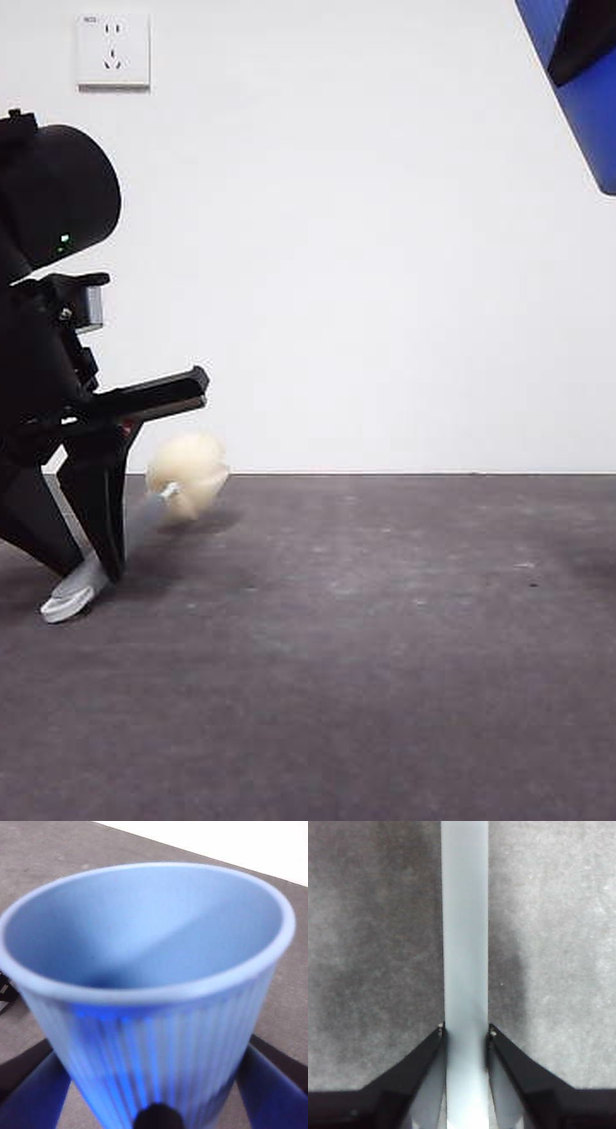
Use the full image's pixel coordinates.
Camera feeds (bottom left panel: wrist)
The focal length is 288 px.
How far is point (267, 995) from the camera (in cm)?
44.8
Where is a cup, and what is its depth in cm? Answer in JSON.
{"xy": [149, 981], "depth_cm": 13.2}
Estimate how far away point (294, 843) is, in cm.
60.5
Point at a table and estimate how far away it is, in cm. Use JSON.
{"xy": [303, 1000], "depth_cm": 44.8}
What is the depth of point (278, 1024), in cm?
41.5
